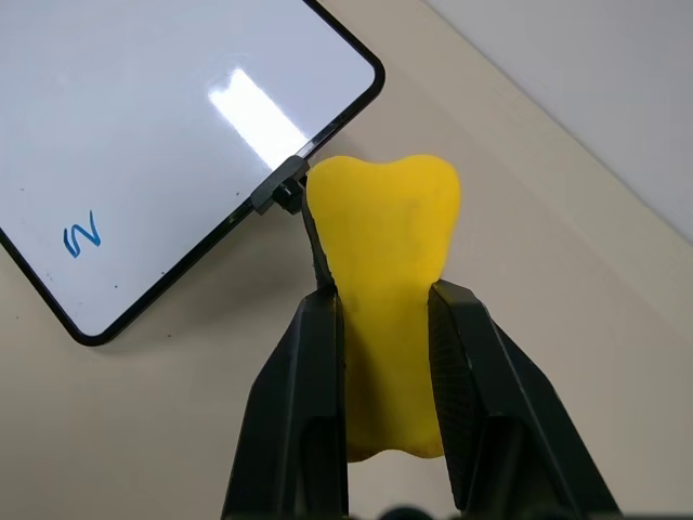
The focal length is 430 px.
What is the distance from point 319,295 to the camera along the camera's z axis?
9.2cm

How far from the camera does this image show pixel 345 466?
6.8 cm

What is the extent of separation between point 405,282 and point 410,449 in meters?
0.036

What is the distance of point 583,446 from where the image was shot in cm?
6.0

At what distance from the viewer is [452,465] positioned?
0.075 meters

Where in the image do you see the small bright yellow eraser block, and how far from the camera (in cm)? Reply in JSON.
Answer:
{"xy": [384, 272], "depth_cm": 9.5}

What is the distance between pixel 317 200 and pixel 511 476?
65 mm

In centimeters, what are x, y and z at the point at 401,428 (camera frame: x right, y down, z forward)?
(1.3, 3.6, 9.2)

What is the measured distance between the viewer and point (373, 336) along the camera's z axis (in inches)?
3.75

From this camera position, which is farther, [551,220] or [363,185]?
[551,220]

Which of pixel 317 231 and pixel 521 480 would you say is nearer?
pixel 521 480

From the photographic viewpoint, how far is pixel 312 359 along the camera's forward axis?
0.227 ft

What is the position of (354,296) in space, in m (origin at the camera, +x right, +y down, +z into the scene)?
(0.003, 0.008, 0.095)

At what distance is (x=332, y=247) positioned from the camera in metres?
0.095

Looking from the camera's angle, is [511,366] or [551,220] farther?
[551,220]

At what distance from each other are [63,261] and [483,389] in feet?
0.654

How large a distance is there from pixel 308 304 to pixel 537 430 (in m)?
0.046

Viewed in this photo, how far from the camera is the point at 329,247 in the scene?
95 millimetres
